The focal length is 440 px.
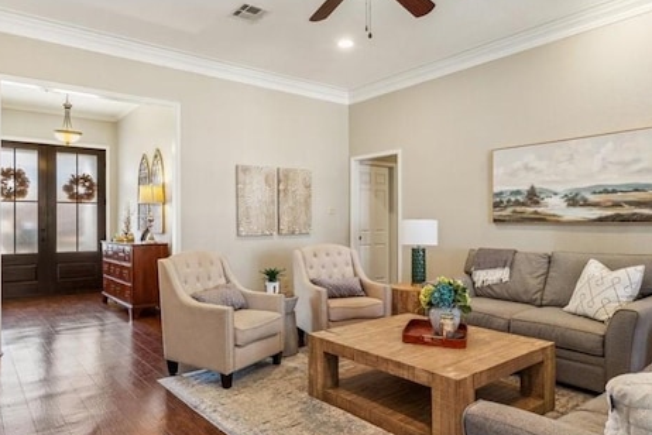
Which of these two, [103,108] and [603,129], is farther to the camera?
[103,108]

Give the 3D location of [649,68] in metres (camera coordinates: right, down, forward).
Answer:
(2.57, -1.19, 3.79)

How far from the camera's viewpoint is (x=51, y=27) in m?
3.86

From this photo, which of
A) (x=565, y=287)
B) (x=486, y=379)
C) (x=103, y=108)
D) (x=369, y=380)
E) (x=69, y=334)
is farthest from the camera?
(x=103, y=108)

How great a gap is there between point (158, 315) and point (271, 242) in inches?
69.6

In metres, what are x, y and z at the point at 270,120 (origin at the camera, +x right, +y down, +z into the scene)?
(-0.73, -1.24, 5.61)

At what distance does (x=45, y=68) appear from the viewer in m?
3.87

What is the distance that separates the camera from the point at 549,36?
14.2 ft

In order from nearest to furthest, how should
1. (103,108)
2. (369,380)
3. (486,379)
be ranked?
(486,379)
(369,380)
(103,108)

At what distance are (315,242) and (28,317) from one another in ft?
12.4

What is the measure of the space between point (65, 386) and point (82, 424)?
716mm

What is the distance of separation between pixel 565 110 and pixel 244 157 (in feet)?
11.0

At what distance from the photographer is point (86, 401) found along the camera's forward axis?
286 centimetres

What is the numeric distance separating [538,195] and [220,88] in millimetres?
3578

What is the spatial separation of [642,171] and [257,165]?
149 inches

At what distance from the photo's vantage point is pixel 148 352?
398cm

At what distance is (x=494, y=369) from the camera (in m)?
2.46

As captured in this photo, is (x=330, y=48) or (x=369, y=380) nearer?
(x=369, y=380)

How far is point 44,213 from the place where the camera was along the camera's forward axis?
6842mm

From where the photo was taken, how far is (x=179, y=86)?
189 inches

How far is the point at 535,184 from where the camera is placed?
4424 millimetres

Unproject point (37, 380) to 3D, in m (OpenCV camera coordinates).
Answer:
(-2.19, 1.23, 3.18)

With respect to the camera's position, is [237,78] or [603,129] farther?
[237,78]
